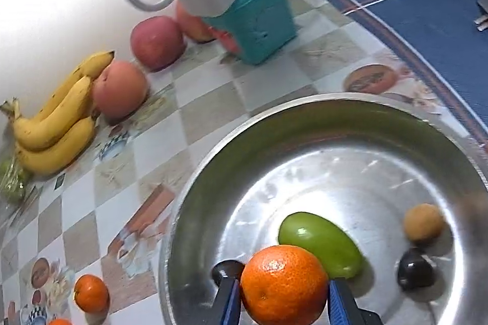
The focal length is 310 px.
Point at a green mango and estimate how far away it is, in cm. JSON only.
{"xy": [322, 246], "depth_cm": 18.2}
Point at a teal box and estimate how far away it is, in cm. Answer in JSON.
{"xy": [257, 12], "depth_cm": 25.4}
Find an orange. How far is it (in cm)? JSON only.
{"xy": [285, 294], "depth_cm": 11.0}
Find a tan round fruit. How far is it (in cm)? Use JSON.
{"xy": [422, 222], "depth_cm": 17.9}
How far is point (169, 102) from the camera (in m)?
0.329
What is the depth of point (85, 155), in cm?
35.3
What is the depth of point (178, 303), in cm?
20.1
